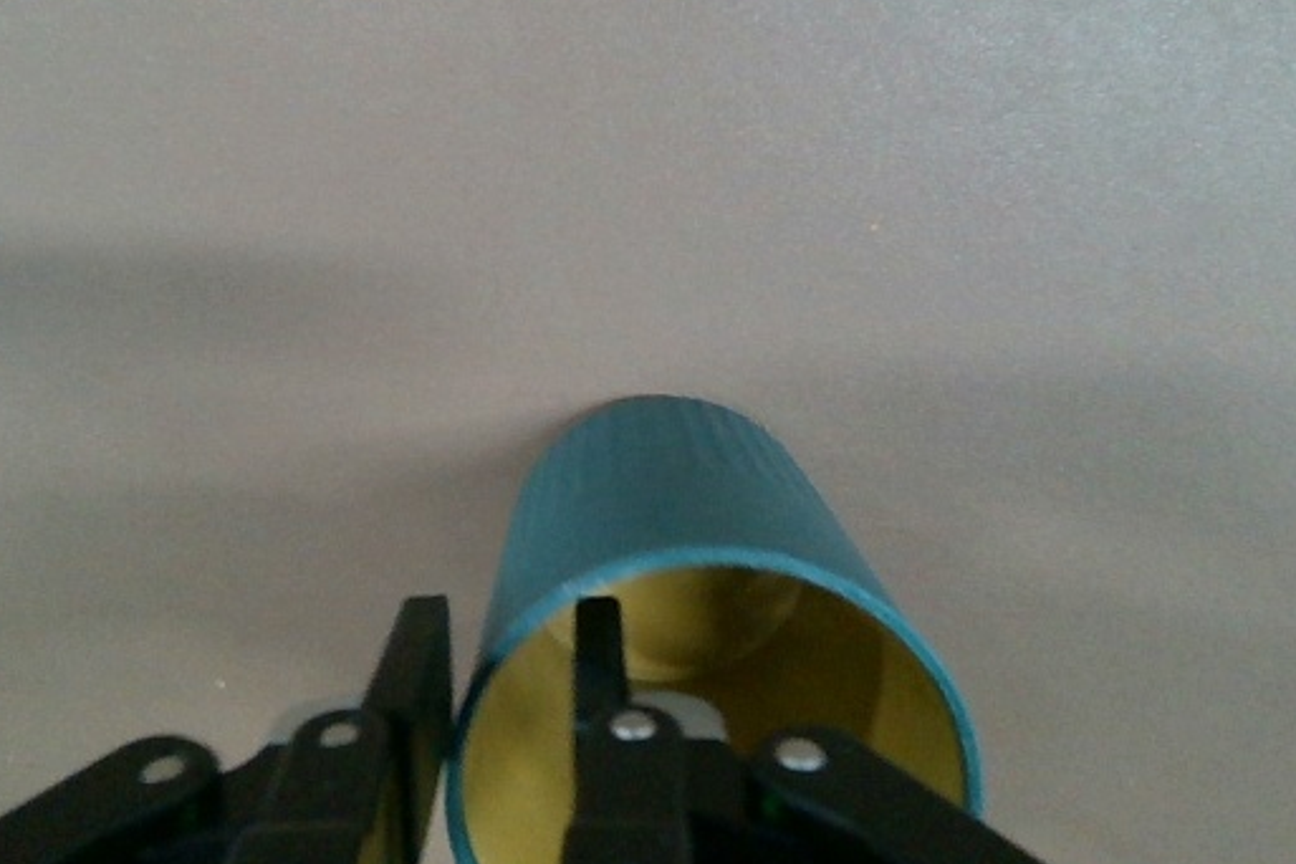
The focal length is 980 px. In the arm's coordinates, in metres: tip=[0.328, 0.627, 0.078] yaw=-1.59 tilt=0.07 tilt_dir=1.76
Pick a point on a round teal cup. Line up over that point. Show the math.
Round teal cup: pixel (668, 506)
Spot straight below the gripper: (512, 645)
Error right in the picture ≈ 0.027 m
Error up in the picture ≈ 0.023 m
Picture right, in the arm's axes = (cos(yaw), sin(yaw)) = (cos(-1.59), sin(-1.59)) = (-0.019, -1.000)
Picture up, in the arm's axes = (-sin(yaw), cos(yaw)) = (1.000, -0.019)
Move = error right × picture right + error up × picture up = 0.027 × (-0.019, -1.000) + 0.023 × (1.000, -0.019) = (0.022, -0.027) m
New position = tip + move = (0.328, 0.627) + (0.022, -0.027) = (0.350, 0.600) m
Length of the move = √(0.022² + (-0.027)²) = 0.035 m
Lined up already (within 0.02 m)? 0.035 ≥ 0.02, so no
